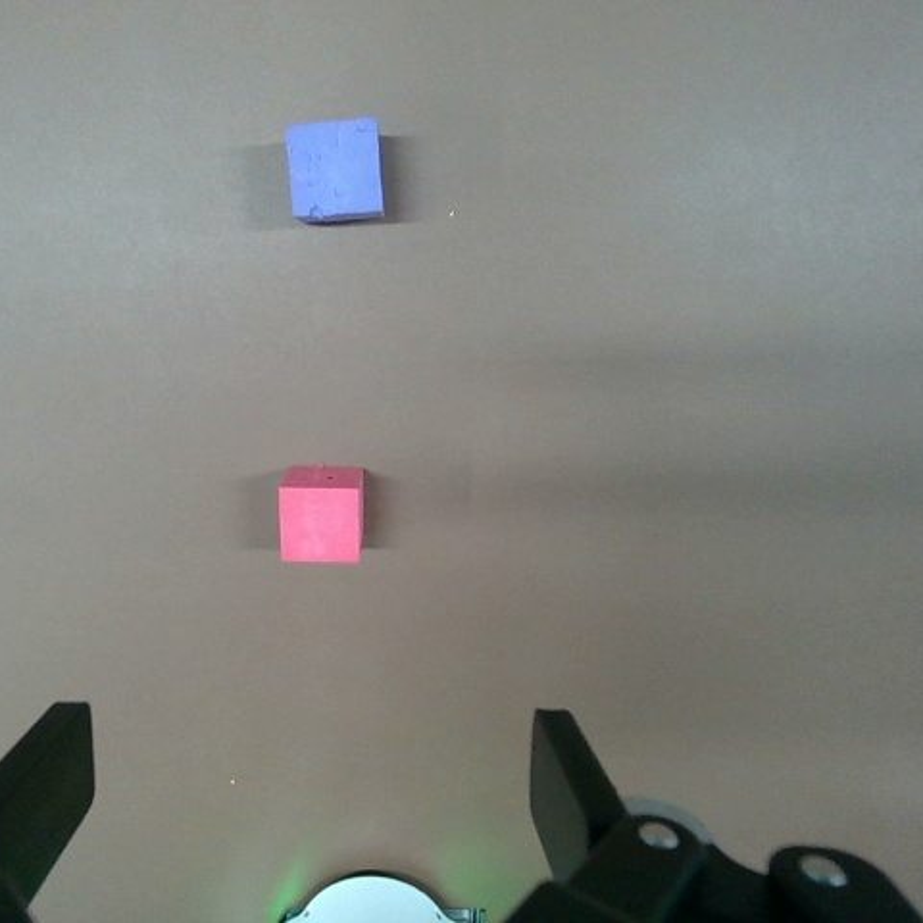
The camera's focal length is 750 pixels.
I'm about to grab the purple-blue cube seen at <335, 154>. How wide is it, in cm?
Close to 5.9 cm.

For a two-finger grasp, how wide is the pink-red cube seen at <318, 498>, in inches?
That'd be about 2.4 in.

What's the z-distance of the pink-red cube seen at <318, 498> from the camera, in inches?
Depth: 21.7 in.

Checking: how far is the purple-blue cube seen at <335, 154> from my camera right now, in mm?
Somewhere near 490 mm.

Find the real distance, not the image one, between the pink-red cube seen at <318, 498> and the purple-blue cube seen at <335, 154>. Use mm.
Close to 238 mm.

